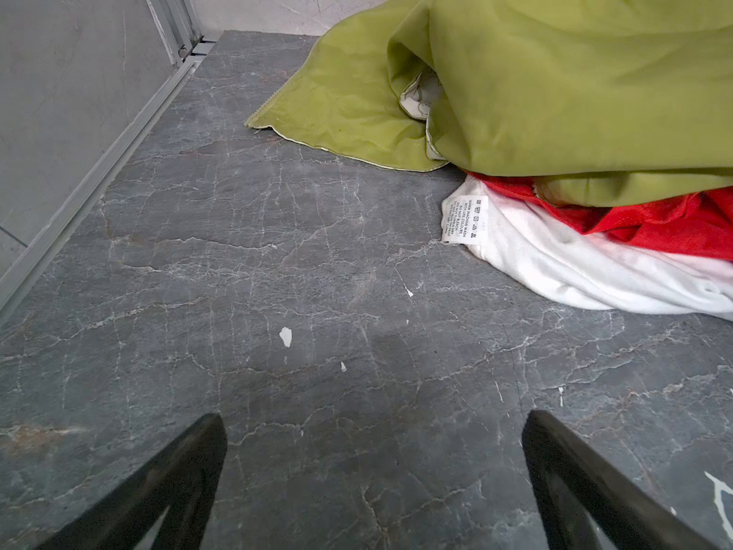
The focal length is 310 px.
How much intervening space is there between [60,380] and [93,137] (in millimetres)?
244

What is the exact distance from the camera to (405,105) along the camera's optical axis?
245mm

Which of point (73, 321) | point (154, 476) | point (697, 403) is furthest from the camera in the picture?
point (73, 321)

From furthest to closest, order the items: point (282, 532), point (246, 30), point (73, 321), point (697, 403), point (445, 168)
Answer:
point (246, 30), point (445, 168), point (73, 321), point (697, 403), point (282, 532)

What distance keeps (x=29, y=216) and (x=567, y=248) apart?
387 millimetres

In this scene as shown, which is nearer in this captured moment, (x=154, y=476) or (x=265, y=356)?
(x=154, y=476)

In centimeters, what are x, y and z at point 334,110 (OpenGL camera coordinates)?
(-2.6, 12.6, -24.7)

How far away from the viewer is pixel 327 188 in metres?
0.22

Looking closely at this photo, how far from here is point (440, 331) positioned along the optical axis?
0.17 meters

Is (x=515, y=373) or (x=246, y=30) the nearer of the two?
(x=515, y=373)

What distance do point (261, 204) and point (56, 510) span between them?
6.43 inches

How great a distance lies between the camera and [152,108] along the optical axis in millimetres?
349

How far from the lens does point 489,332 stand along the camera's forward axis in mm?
165

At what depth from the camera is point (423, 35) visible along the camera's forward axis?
0.614 ft

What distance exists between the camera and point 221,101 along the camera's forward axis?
270 millimetres

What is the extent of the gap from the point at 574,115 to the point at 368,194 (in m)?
0.12

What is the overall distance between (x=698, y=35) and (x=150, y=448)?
31.3 cm

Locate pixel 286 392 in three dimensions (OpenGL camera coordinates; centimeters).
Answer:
(-3.8, -5.2, -15.1)

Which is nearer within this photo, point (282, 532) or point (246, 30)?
point (282, 532)

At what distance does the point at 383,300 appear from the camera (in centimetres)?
17.5

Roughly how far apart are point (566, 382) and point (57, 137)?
407 mm

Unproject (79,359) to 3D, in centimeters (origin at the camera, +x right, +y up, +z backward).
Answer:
(-14.2, -3.9, -15.9)

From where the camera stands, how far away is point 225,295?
0.18 metres
